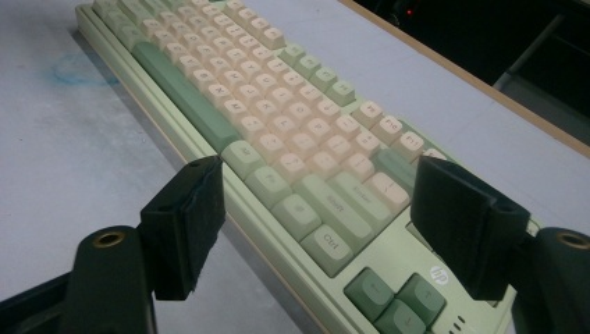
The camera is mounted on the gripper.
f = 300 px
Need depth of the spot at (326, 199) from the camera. about 6.6 inches
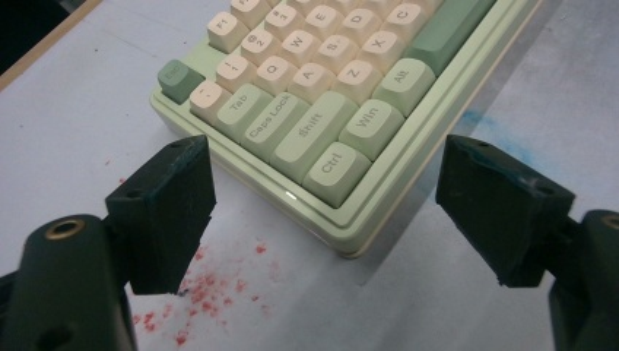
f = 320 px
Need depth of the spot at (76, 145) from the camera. about 8.9 inches
